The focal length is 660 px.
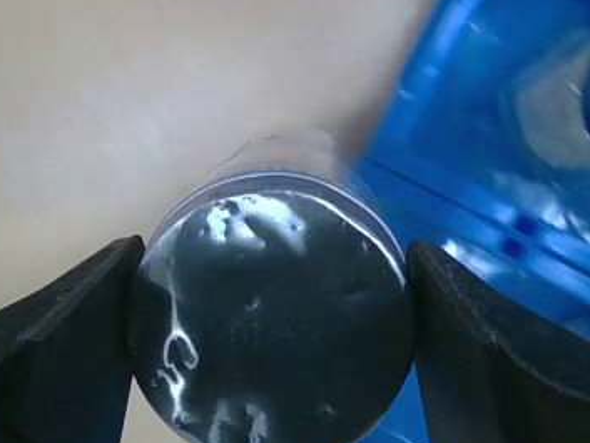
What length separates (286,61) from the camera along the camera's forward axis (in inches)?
14.56

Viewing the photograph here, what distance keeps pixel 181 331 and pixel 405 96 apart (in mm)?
224

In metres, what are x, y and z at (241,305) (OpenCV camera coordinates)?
(-0.010, 0.016, 0.126)

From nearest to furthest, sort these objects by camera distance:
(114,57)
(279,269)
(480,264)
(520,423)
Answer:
(520,423)
(279,269)
(480,264)
(114,57)

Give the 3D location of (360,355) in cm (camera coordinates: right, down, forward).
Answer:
(1.2, 2.5, 12.7)

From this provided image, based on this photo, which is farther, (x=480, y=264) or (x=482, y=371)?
(x=480, y=264)

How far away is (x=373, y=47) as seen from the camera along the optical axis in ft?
1.215

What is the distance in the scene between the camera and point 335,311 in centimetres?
12.5

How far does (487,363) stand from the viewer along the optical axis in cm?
8.4

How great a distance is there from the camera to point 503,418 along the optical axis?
78 millimetres

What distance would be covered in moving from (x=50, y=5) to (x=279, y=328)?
12.06 inches

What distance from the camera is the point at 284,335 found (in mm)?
126

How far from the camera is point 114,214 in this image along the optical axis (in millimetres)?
379

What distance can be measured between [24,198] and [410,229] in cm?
22.3

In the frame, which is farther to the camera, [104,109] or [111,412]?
[104,109]

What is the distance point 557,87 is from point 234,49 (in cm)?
17.4

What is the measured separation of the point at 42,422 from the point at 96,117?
30.2cm

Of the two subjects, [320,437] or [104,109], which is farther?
[104,109]

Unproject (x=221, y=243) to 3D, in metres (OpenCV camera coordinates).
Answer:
(-0.014, 0.004, 0.124)

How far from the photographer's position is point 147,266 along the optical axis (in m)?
0.126

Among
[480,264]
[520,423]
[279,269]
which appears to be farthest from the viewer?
[480,264]

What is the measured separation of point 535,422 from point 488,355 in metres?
0.016

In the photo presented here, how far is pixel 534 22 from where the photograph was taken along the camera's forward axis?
0.369 m
